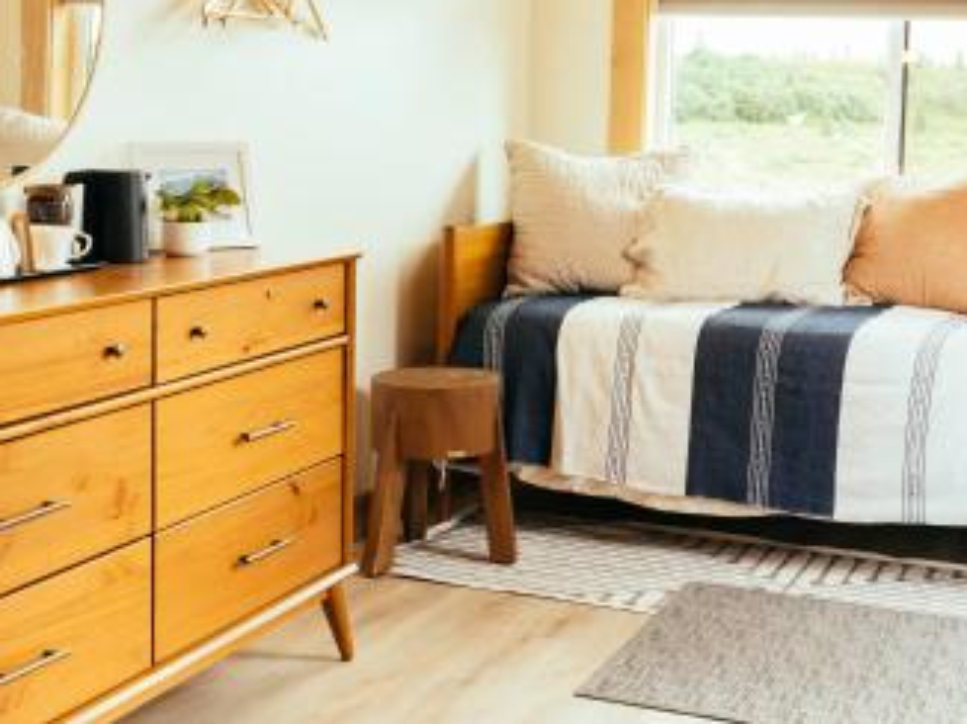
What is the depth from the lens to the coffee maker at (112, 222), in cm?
288.5
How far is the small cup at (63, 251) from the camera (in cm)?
269.7
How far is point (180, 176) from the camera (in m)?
3.30
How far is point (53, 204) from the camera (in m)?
2.73
